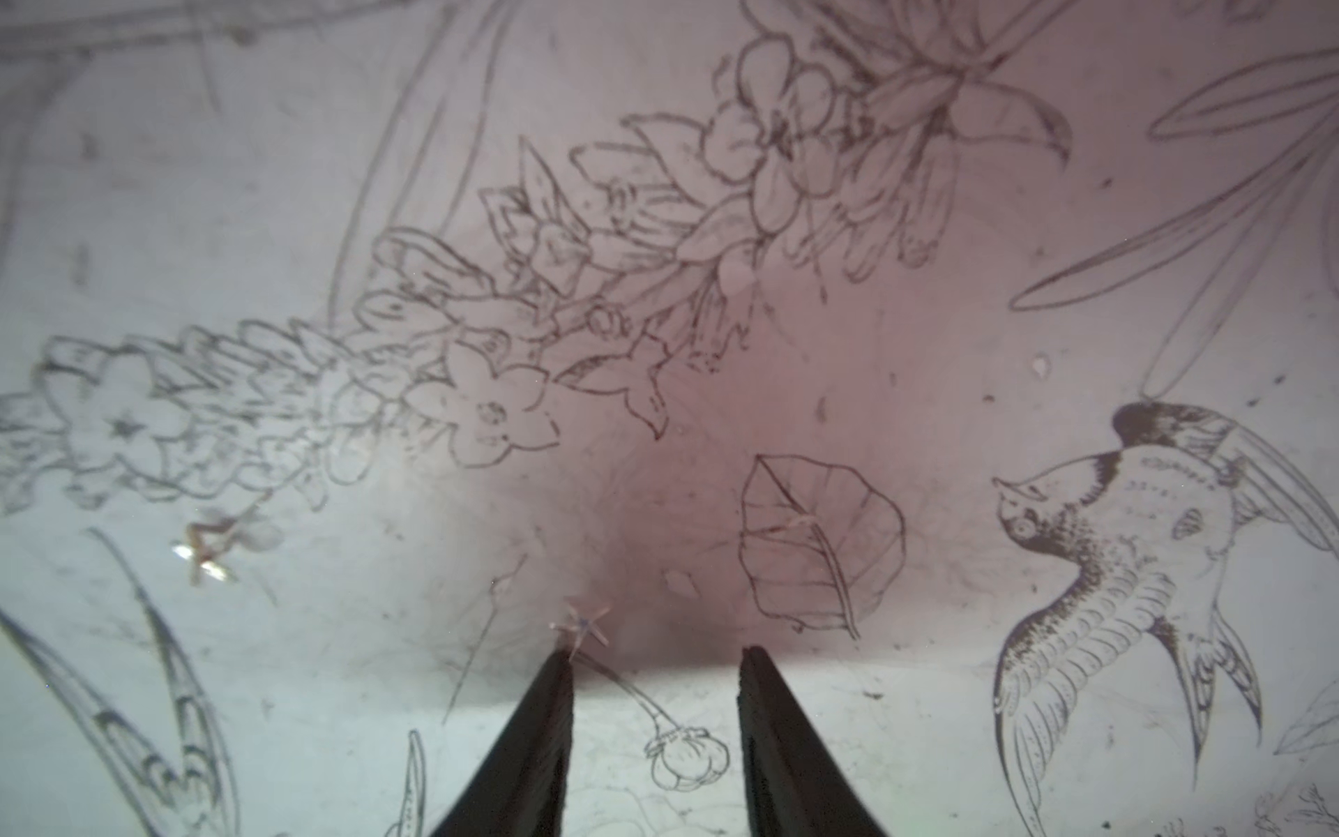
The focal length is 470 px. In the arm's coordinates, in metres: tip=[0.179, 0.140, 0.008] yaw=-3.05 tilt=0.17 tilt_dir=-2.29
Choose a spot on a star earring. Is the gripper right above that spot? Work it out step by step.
Star earring: at (584, 625)
Spot straight below the gripper: (658, 659)
Error right in the picture ≈ -0.015 m
Error up in the picture ≈ 0.011 m
Picture right, in the arm's axes = (cos(yaw), sin(yaw)) = (cos(-3.05), sin(-3.05)) = (-0.996, -0.091)
Picture up, in the arm's axes = (-sin(yaw), cos(yaw)) = (0.091, -0.996)
Move = error right × picture right + error up × picture up = -0.015 × (-0.996, -0.091) + 0.011 × (0.091, -0.996) = (0.016, -0.010) m
New position = tip + move = (0.179, 0.140) + (0.016, -0.010) = (0.195, 0.130) m
Distance to move = √(0.016² + (-0.010)²) = 0.019 m
Lined up (within 0.02 m)? 0.019 < 0.02, so yes
